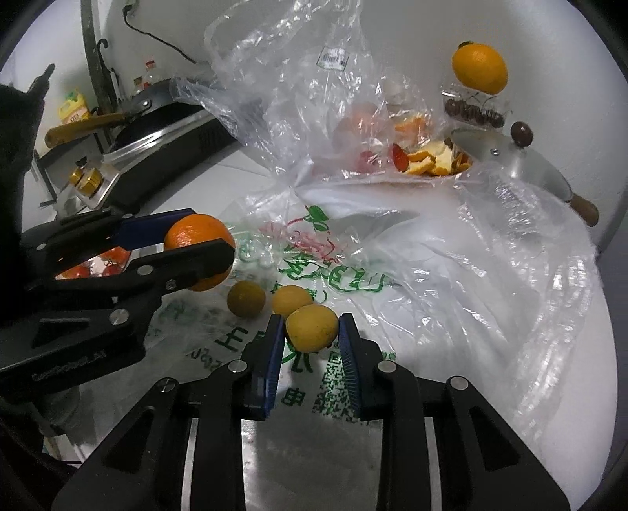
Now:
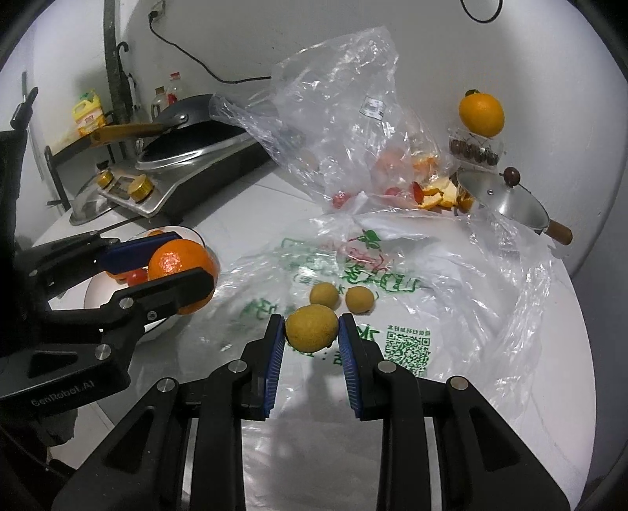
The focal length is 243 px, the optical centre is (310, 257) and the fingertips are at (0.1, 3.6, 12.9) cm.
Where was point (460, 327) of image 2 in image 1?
[445, 348]
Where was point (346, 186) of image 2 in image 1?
[303, 154]
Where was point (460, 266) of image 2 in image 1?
[446, 258]
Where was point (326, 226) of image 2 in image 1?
[259, 203]
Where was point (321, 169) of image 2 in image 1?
[273, 136]
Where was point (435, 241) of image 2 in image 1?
[410, 218]
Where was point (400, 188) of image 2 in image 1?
[374, 152]
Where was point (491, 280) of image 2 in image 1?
[497, 279]
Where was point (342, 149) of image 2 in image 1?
[295, 110]
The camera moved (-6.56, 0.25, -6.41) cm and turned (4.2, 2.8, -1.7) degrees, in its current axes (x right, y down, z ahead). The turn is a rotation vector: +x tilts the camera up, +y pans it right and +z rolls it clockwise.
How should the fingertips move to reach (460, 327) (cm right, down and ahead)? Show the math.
Same point in image 1: (445, 348)
Lens distortion: noticeable, but triangulation still works here
Without the rotation = (445, 348) rotated by (-4.2, -2.8, 1.7) degrees = (431, 370)
Shift in y = 370 − 327 = 43 px
Pixels from centre = 370 − 257 = 113 px
Depth = (focal length × move down − pixels from centre × move ahead) / shift = (243 × 0.25 − 113 × (-6.41)) / 43 = (60.75 − (-724.33)) / 43 = 785.08 / 43 = 18.3 cm
Right of the camera ≈ 13.6 cm
Down from the camera ≈ 6.4 cm
Offset = (right, down, depth) − fingertips = (13.6, 6.4, 18.3) − (0.1, 3.6, 12.9) = (13.5, 2.8, 5.4) cm
Between the fingers? no
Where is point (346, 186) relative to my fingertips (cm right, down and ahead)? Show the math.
Same point in image 1: (303, 154)
Lens distortion: small
Without the rotation = (303, 154) rotated by (-4.2, -2.8, 1.7) degrees = (294, 174)
Shift in x = 294 − 346 = -52 px
Pixels from centre = 294 − 310 = -16 px
Depth = (focal length × move right − pixels from centre × move ahead) / shift = (243 × (-6.56) − (-16) × (-6.41)) / (-52) = (-1594.08 − 102.56) / (-52) = -1696.64 / (-52) = 32.6 cm
Right of the camera ≈ 5.1 cm
Down from the camera ≈ -9.8 cm
Offset = (right, down, depth) − fingertips = (5.1, -9.8, 32.6) − (0.1, 3.6, 12.9) = (5.0, -13.4, 19.7) cm
Between the fingers? no
